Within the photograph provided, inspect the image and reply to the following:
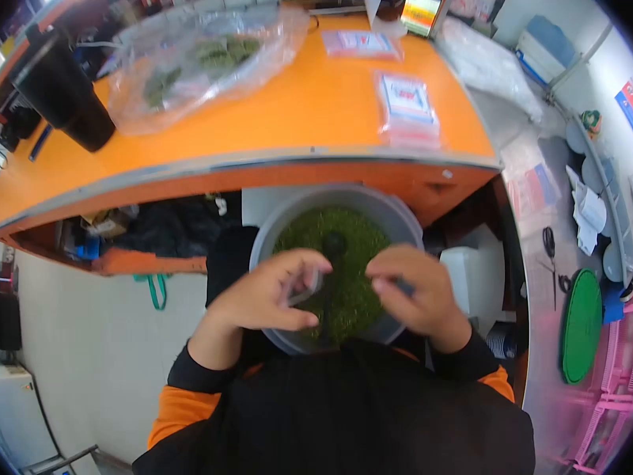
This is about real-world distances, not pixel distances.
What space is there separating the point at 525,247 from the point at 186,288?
126.3 centimetres

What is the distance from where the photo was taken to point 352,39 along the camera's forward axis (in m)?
0.31

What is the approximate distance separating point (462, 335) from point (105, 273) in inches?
58.18

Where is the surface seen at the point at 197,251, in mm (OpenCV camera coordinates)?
(-505, 60, 949)

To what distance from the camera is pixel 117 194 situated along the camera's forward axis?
0.875 feet

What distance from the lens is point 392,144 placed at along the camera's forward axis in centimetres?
26.7

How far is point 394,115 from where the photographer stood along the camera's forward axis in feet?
0.86

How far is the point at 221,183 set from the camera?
296mm

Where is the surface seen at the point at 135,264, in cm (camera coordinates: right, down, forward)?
(-86.2, 12.6, 92.3)

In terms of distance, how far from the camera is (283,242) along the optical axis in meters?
0.43

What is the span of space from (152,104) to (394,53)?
0.40 metres

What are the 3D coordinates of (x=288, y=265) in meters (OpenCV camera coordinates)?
(-0.028, 0.028, 0.245)

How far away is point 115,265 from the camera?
0.92 metres

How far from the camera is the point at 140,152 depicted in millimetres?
257

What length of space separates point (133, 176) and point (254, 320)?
0.26 meters

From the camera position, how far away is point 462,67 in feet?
1.15
